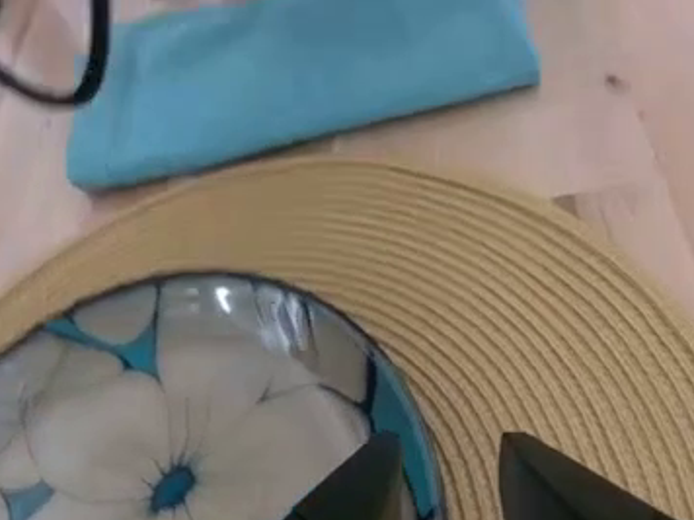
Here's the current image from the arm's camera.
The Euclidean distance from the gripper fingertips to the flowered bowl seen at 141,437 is 0.162 metres.
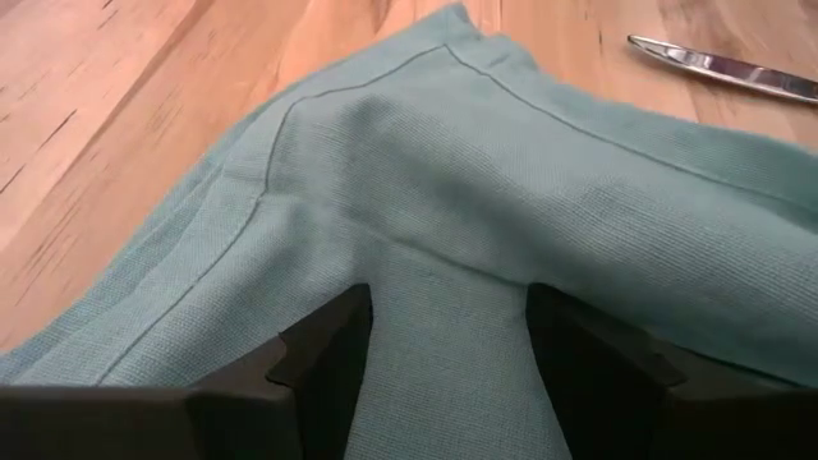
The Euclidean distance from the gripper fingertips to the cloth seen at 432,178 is 0.035 metres.
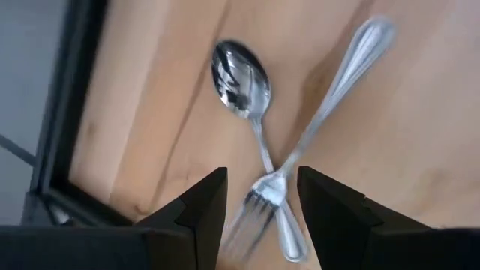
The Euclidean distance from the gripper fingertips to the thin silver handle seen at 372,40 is 0.123 metres.
